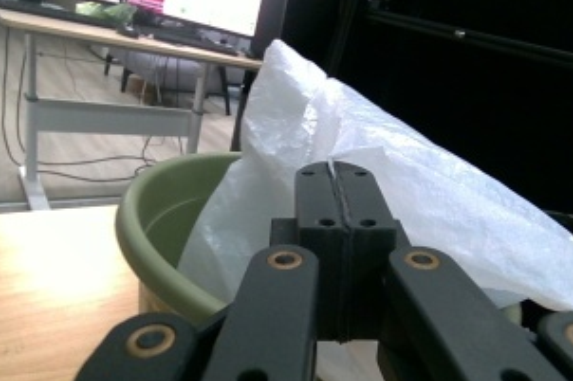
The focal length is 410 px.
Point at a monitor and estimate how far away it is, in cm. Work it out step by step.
Location: (211, 6)
Opposite edges: (150, 10), (258, 10)
Size in the image = 258 - 150 = 108 px
Real size: about 47.9 cm
Depth = focal length * real size / size in the image = 410 * 47.9 / 108 = 181.8 cm
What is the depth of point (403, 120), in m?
1.566
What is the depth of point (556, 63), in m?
1.100
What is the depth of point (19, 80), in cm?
300.6
